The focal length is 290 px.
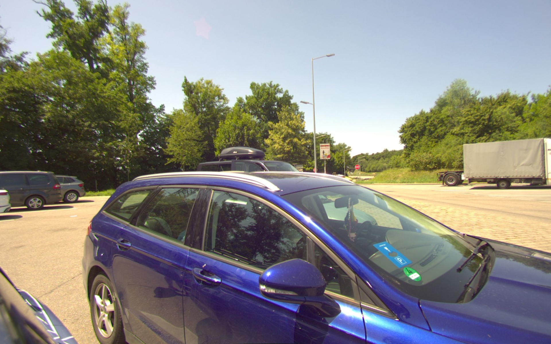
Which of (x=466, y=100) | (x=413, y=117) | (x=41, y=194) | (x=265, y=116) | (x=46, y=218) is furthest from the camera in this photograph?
(x=265, y=116)

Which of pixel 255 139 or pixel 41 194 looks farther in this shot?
pixel 255 139

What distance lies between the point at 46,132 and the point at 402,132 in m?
49.6

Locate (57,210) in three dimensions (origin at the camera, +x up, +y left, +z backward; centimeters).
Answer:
(-172, 954, -1278)

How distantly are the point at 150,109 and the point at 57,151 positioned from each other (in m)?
13.5

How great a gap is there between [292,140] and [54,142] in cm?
1976

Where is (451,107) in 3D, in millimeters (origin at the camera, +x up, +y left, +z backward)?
(9291, -27178, -43097)

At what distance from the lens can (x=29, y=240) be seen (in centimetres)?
673

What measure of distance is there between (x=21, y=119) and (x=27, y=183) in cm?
1319

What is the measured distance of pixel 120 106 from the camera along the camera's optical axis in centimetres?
3199

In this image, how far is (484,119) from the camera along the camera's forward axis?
35015 millimetres

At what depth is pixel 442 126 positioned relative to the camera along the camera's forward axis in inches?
1857

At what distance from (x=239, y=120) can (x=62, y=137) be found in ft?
61.9

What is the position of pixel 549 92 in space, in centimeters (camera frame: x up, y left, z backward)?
(951, -3443, -3540)

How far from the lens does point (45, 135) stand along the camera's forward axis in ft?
80.9

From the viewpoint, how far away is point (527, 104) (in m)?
39.2

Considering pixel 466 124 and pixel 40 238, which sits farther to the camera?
pixel 466 124

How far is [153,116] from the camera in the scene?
4048 cm

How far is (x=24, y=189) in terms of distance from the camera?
12.4m

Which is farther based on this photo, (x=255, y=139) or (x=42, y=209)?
(x=255, y=139)

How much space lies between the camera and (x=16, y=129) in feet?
70.7

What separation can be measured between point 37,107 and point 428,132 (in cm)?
4944

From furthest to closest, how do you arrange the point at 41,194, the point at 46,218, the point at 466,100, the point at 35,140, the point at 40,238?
the point at 466,100 > the point at 35,140 > the point at 41,194 > the point at 46,218 > the point at 40,238
